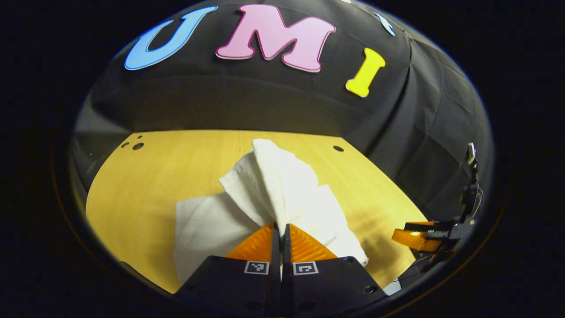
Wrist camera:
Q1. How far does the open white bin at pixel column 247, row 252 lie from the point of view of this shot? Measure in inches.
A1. not found

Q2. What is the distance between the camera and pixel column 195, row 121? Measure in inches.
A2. 18

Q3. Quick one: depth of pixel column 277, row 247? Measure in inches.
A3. 3

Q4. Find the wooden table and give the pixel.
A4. column 167, row 168

